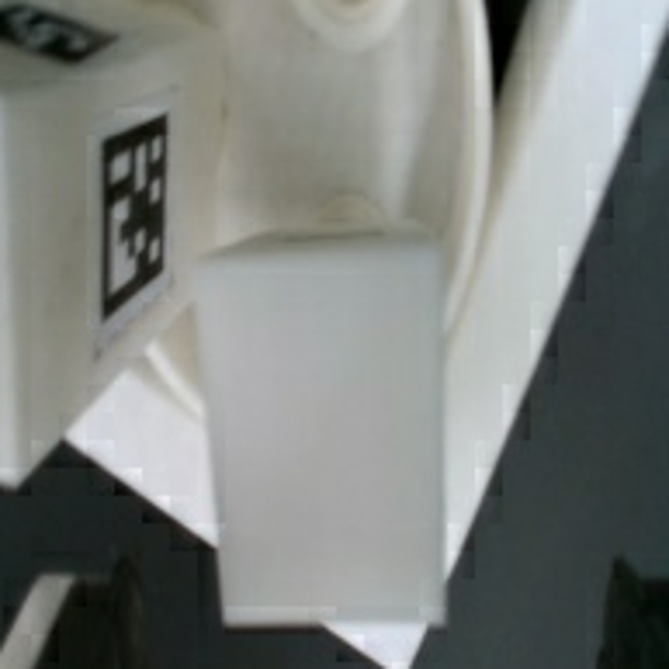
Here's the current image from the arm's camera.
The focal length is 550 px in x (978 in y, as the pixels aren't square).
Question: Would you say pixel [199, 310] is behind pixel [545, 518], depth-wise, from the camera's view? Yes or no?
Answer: no

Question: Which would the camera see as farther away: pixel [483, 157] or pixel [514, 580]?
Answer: pixel [514, 580]

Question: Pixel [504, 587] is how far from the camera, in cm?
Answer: 20.1

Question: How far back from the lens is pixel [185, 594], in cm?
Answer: 20.9

